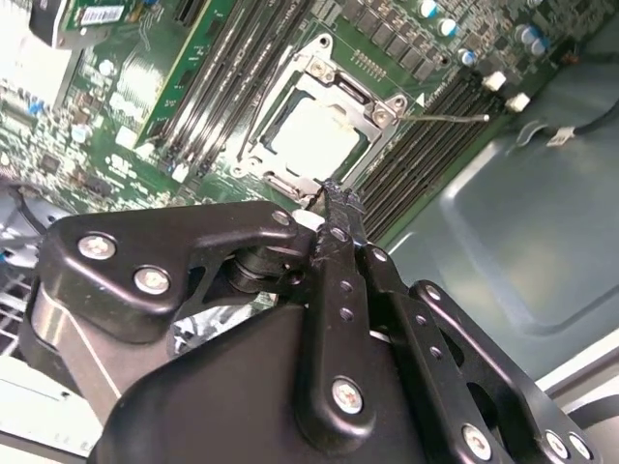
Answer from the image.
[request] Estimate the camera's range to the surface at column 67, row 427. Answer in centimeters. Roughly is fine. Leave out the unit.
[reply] 26
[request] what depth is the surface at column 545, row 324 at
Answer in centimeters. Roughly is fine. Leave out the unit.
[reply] 15
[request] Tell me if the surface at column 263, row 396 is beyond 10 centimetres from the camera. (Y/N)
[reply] N
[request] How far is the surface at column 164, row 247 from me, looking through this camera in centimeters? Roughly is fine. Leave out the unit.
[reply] 8
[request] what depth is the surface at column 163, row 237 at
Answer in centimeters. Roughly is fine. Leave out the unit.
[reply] 8
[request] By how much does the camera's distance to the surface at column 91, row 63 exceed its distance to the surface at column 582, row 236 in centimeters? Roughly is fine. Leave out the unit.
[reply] 5
